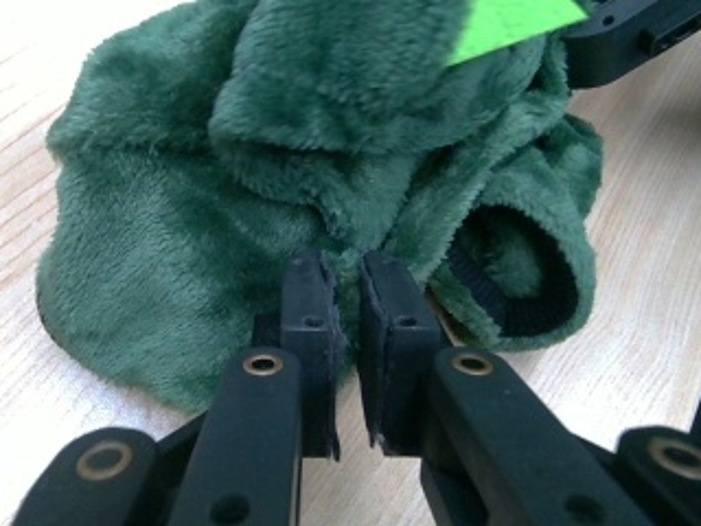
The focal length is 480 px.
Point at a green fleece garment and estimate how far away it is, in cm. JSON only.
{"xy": [266, 198], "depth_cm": 10.6}
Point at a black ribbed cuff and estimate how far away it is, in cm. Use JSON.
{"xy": [511, 305], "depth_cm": 13.4}
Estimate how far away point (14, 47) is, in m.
0.163
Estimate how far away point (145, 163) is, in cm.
10.8
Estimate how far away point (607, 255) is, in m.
0.171
